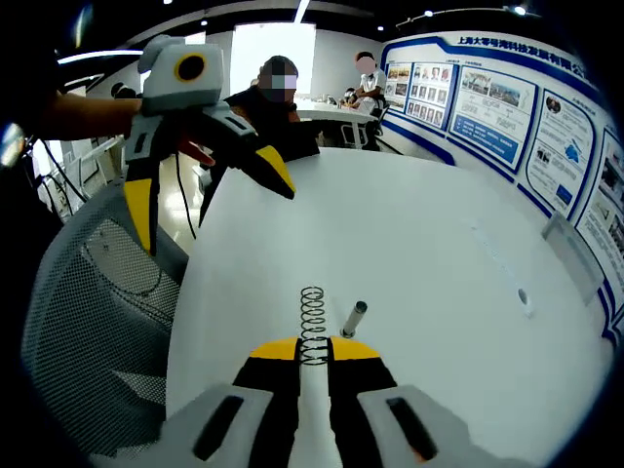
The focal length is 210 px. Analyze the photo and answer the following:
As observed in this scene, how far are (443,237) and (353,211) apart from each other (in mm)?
193

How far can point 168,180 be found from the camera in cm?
205.4

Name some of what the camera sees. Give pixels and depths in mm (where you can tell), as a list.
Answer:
- mesh chair [93,321]
- coiled spring [312,325]: 216 mm

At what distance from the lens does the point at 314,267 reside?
27.8cm

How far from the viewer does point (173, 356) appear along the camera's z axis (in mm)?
159

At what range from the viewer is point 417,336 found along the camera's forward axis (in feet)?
0.679

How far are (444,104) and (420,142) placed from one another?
2.624 ft

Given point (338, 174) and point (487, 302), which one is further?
point (338, 174)

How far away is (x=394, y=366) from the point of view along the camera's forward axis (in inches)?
7.12

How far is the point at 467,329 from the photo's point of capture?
0.210 meters

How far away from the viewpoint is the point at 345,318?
0.737ft

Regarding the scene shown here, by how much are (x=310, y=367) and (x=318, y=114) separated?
211.0 centimetres

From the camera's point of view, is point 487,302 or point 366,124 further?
point 366,124

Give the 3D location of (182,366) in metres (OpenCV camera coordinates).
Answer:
(-0.141, 0.132, 0.154)

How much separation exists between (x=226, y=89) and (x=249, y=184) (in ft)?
14.477

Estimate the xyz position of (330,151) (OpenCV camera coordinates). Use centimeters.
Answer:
(5.0, -30.9, 66.3)

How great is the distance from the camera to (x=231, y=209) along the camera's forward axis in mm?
364

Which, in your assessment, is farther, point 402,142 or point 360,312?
point 402,142
